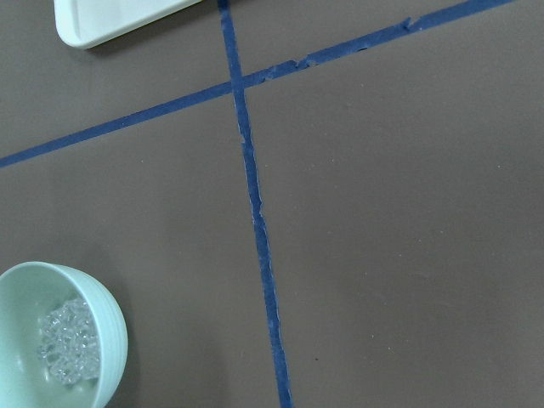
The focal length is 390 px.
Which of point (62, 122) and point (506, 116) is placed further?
point (62, 122)

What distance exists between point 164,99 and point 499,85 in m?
0.253

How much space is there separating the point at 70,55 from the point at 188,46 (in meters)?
0.133

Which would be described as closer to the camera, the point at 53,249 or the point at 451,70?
the point at 451,70

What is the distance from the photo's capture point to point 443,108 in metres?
0.258

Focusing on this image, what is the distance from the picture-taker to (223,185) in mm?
312

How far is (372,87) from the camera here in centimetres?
27.5

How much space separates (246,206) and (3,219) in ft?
0.886

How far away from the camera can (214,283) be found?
0.309 metres

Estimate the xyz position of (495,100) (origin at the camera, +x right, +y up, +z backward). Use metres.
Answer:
(0.140, 0.064, -0.248)

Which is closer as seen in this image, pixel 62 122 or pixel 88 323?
pixel 88 323

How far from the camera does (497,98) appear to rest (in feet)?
0.811

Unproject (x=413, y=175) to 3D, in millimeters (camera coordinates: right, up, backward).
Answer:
(94, 18, -262)

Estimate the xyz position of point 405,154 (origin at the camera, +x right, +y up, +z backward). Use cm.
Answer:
(8.9, 3.3, -26.5)

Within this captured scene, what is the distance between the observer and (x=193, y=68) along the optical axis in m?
0.328

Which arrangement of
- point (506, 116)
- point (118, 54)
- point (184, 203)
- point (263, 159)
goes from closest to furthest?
point (506, 116)
point (263, 159)
point (184, 203)
point (118, 54)

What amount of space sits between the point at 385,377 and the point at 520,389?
78 millimetres

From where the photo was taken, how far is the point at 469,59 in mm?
254

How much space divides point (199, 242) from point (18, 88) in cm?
26.6

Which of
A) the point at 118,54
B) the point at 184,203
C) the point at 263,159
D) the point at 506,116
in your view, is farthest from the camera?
the point at 118,54

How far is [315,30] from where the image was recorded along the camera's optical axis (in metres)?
0.292

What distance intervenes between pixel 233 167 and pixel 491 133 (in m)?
0.181

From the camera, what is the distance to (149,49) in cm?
34.6
